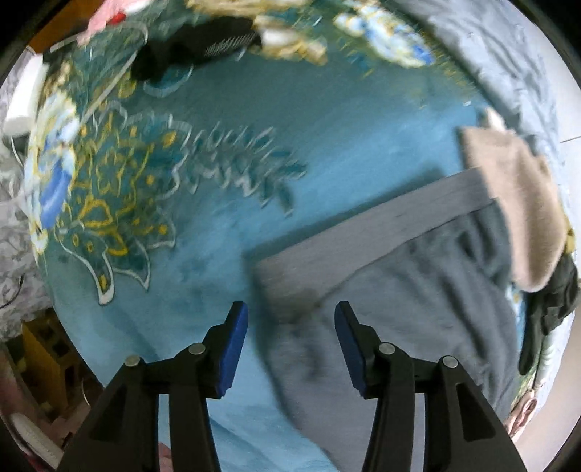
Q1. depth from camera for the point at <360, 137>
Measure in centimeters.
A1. 18.6

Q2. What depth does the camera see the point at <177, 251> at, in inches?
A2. 6.0

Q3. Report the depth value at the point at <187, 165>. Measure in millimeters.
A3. 156

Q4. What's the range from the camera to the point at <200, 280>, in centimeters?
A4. 15.6

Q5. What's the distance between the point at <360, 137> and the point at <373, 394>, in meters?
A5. 0.203

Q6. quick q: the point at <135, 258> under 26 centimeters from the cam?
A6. yes

